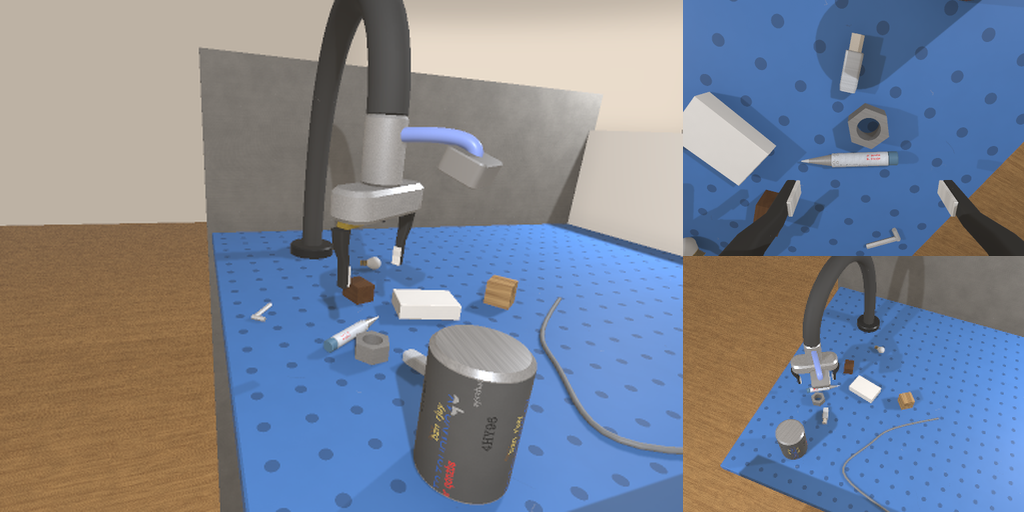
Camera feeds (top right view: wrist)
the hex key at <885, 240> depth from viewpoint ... 28.3 cm
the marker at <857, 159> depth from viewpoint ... 22.7 cm
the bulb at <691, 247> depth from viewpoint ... 28.2 cm
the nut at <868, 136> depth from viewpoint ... 22.0 cm
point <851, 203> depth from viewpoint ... 26.7 cm
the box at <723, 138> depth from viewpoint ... 21.2 cm
